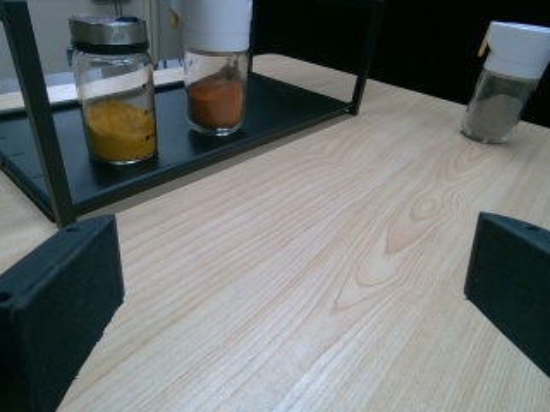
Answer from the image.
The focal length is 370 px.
- Distance from camera: which is greater, the point at (306, 392) or the point at (294, 42)?
- the point at (294, 42)
- Estimate depth: the point at (227, 26).
- 32.4cm
- In this picture, how far from the camera is the point at (284, 339)?
- 19.8cm
